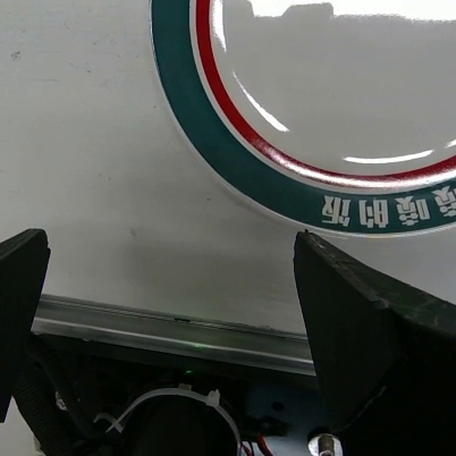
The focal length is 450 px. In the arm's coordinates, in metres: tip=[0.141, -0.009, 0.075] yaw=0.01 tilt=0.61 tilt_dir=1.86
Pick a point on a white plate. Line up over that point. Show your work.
White plate: pixel (355, 65)
Spot straight below the gripper: (201, 185)
Error right in the image ≈ 0.064 m
Error up in the image ≈ 0.055 m
Image right, in the arm's axes = (cos(yaw), sin(yaw)) = (cos(0.01), sin(0.01)) = (1.000, 0.010)
Image up, in the arm's axes = (-sin(yaw), cos(yaw)) = (-0.010, 1.000)
Move = error right × image right + error up × image up = 0.064 × (1.000, 0.010) + 0.055 × (-0.010, 1.000) = (0.063, 0.056) m
New position = tip + move = (0.141, -0.009) + (0.063, 0.056) = (0.204, 0.047) m
Length of the move = √(0.063² + 0.056²) = 0.084 m
Lined up to begin with (within 0.02 m)? 0.084 ≥ 0.02, so no
